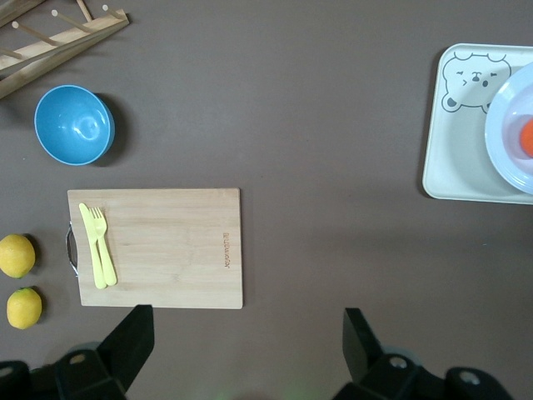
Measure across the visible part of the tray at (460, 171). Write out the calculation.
Actual size: about 26.9 cm
Edge pixels: (477, 200), (485, 45)
Apparent size = sqrt((485 - 477)^2 + (200 - 45)^2) = 155 px
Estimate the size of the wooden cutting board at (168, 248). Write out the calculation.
Actual size: about 32.4 cm
Edge pixels: (77, 249), (241, 248)
Apparent size = sqrt((241 - 77)^2 + (249 - 248)^2) = 164 px
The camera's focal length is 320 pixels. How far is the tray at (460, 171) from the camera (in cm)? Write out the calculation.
Depth = focal length * actual size / apparent size = 320 * 26.9 / 155 = 55.5 cm
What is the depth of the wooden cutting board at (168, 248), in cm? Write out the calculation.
Depth = focal length * actual size / apparent size = 320 * 32.4 / 164 = 63.2 cm
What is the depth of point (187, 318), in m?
0.656
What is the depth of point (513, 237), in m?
0.600
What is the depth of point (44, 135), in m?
0.559
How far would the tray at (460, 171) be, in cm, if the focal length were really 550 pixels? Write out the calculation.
Depth = focal length * actual size / apparent size = 550 * 26.9 / 155 = 95.5 cm
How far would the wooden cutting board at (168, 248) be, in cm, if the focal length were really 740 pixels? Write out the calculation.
Depth = focal length * actual size / apparent size = 740 * 32.4 / 164 = 146.2 cm
